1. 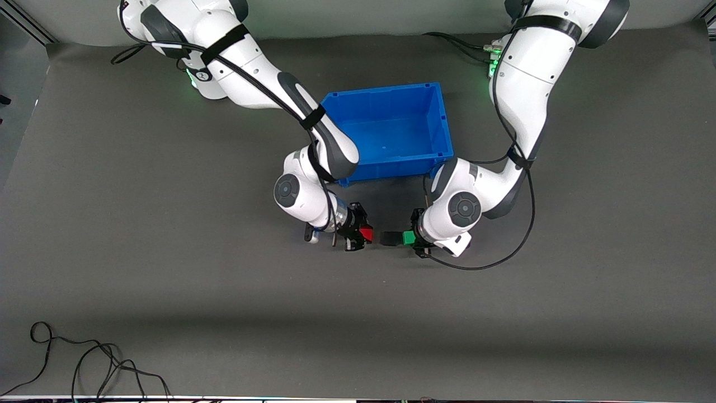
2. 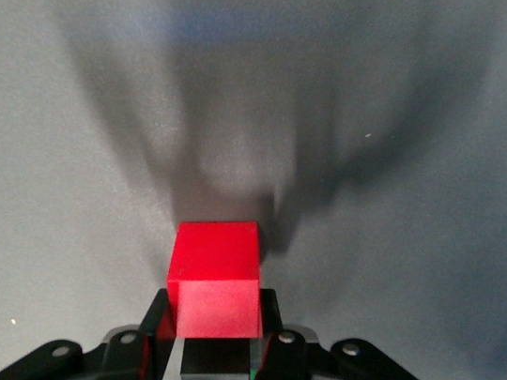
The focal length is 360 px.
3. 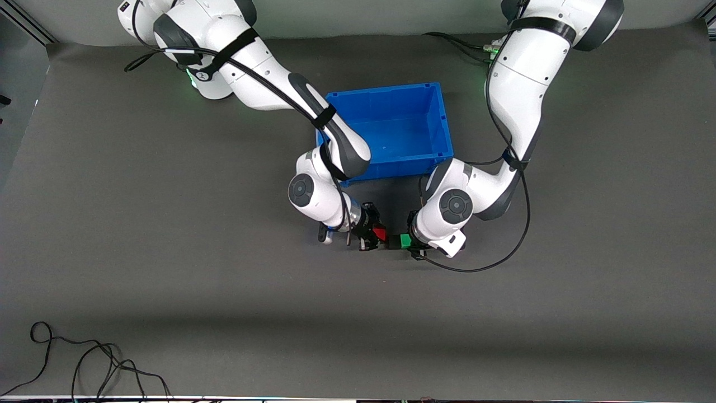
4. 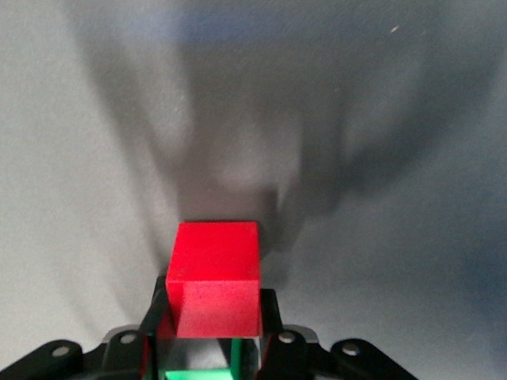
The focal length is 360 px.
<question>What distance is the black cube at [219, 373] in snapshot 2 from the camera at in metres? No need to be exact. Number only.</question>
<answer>0.15</answer>
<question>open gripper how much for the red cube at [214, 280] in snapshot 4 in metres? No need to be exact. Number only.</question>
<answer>0.04</answer>
